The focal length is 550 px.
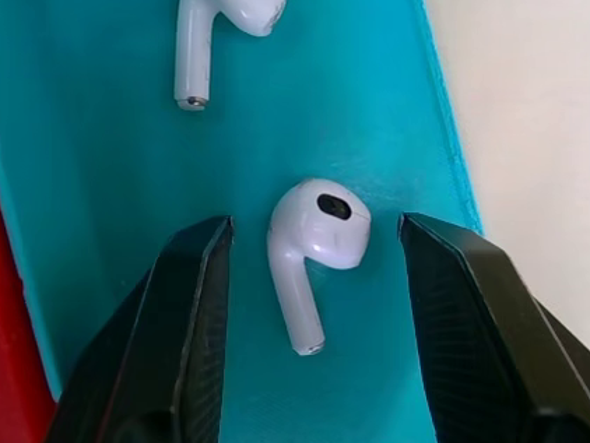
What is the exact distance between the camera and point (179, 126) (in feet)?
0.35

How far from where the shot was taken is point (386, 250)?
0.11 metres

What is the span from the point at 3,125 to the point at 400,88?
0.07 metres

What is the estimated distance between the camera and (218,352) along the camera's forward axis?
0.08 meters

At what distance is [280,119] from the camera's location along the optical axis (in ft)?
0.35

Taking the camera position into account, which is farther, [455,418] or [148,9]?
[148,9]

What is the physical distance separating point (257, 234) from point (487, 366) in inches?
2.11

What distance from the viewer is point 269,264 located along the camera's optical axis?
0.11 metres

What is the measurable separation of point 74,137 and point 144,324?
5.4cm

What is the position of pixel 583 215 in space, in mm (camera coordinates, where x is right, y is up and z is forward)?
(62, 1, 119)

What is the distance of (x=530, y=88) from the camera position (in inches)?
4.61

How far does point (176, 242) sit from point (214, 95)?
0.121 feet

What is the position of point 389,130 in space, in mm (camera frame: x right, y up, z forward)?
(19, 18, 110)

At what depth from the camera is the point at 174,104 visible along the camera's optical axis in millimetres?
106

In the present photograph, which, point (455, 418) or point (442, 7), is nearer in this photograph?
point (455, 418)

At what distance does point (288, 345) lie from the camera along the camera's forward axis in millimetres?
104

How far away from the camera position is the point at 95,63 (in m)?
0.11

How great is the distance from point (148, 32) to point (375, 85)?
0.150 feet

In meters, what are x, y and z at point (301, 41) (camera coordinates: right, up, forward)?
(0.001, 0.036, 0.107)

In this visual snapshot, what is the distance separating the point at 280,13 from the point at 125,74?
32 millimetres
